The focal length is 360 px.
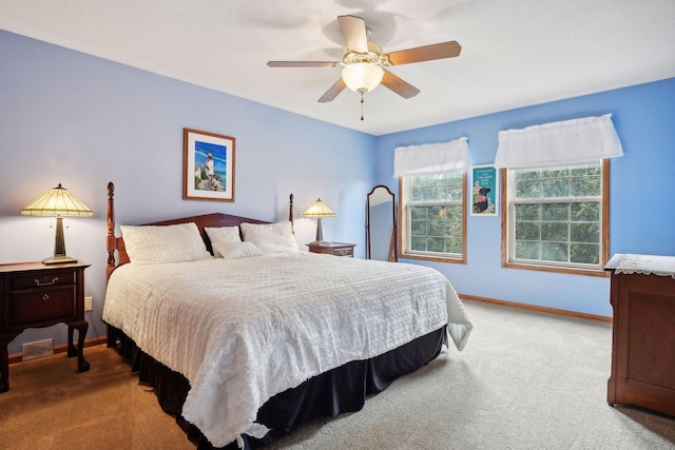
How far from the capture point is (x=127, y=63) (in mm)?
3146

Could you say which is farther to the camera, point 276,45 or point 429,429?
point 276,45

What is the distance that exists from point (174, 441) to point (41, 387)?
1.22 metres

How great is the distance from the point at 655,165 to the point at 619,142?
38cm

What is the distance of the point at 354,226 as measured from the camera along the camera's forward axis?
5520 mm

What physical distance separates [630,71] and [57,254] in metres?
5.03

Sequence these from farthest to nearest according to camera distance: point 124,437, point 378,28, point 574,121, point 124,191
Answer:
1. point 574,121
2. point 124,191
3. point 378,28
4. point 124,437

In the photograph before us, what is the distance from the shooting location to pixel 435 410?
79.9 inches

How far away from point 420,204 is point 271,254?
2629 mm

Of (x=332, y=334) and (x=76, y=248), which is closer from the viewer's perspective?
(x=332, y=334)

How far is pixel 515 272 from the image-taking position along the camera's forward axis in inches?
171

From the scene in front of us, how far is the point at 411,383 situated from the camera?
2359 mm

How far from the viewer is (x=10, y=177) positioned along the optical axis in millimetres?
2613

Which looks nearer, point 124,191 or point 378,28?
point 378,28

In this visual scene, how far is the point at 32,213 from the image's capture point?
8.06ft

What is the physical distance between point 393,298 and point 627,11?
93.5 inches

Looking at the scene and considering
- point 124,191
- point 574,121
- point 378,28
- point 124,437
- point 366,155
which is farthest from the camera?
point 366,155

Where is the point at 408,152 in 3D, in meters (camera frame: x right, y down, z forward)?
(1.05, -1.08, 5.27)

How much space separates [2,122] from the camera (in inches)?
102

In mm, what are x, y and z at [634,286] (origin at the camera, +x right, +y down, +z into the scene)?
(1678, 346, 2012)

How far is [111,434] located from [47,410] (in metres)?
0.54

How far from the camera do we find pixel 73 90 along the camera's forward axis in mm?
2895

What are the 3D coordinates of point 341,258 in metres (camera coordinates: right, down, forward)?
(0.03, 0.31, 3.29)
